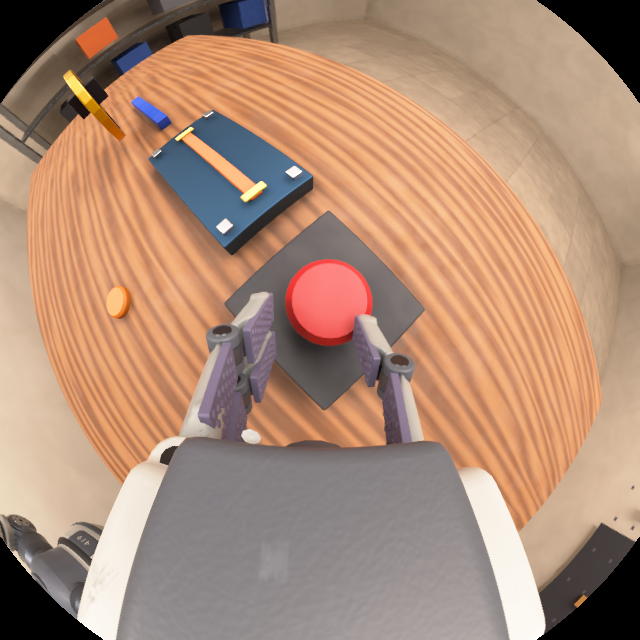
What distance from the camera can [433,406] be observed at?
9.01 inches

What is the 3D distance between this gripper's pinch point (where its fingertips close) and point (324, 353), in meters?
0.05

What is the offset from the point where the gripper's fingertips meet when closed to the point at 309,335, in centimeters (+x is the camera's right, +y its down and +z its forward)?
(-0.3, -0.2, 1.8)

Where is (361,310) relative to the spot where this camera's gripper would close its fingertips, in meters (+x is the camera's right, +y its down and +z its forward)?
(0.031, -0.018, 0.018)

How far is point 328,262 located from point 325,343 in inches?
2.13

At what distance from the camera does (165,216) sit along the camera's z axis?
231 mm

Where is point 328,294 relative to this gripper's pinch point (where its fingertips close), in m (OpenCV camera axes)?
(0.009, -0.028, 0.018)

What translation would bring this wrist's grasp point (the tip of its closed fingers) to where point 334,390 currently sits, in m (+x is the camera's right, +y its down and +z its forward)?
(0.015, 0.044, 0.045)

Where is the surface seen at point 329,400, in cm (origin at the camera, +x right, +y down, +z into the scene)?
(0.8, 6.4, 17.7)

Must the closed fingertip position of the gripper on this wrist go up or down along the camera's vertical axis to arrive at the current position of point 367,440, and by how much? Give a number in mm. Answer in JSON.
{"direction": "down", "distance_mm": 118}

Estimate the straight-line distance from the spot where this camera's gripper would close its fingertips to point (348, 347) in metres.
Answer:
0.06

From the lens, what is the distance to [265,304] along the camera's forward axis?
12.1 cm

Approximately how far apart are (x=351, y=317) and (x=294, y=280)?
0.148 ft

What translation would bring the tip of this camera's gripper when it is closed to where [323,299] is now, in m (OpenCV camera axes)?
(0.006, -0.025, 0.017)

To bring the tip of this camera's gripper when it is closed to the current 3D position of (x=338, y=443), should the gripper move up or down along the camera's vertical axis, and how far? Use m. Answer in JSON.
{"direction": "down", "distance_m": 0.120}

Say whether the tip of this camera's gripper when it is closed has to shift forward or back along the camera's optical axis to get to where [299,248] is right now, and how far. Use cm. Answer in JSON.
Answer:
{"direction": "forward", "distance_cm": 5.0}

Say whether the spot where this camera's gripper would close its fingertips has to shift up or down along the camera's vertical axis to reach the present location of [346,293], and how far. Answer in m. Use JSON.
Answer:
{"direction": "up", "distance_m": 0.029}

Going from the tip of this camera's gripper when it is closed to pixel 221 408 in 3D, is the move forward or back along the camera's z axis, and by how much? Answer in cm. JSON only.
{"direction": "back", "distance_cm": 6.9}

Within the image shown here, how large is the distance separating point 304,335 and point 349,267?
0.06 meters

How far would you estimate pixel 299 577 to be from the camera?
0.009 meters
